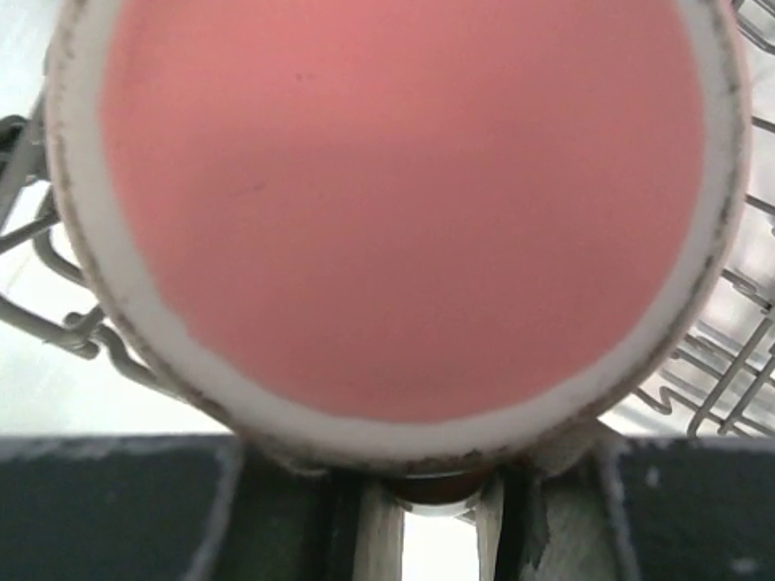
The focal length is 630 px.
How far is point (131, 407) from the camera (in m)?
0.257
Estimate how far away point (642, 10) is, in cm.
6.8
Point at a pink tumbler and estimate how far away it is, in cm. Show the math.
Location: (396, 137)
Edges: (50, 169), (746, 169)
Size in pixels = 746 - 50 = 696 px
Physical size ≈ 7.3 cm
Distance from the camera = focal length · physical size / size in pixels = 630 · 7.3 / 696 = 6.6 cm
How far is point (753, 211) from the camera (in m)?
0.276
